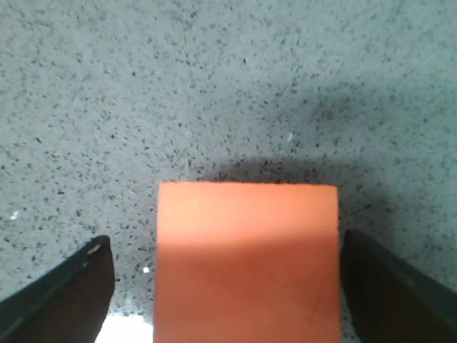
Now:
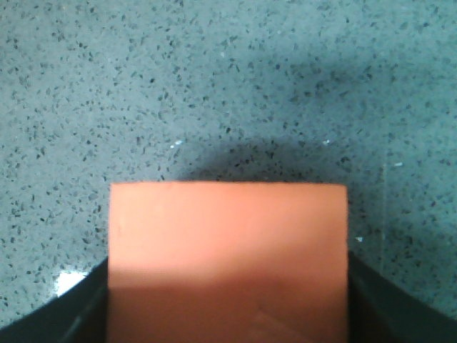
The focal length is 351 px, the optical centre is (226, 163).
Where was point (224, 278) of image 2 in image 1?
moved
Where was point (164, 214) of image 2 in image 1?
moved
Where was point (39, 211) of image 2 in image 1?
out of view
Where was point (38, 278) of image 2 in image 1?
out of view
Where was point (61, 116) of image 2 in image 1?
out of view
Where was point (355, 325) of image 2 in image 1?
on the gripper
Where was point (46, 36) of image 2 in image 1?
out of view
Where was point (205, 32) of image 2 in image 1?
out of view
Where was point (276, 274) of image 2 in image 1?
moved
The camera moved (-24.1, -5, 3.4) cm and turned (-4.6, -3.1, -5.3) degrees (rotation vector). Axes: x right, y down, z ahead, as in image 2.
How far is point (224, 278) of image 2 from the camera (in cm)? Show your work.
Match in image 1: it moved, so can't triangulate
Estimated depth: about 8.0 cm
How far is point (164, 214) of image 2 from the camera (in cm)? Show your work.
Match in image 1: it moved, so can't triangulate
Estimated depth: about 9.0 cm
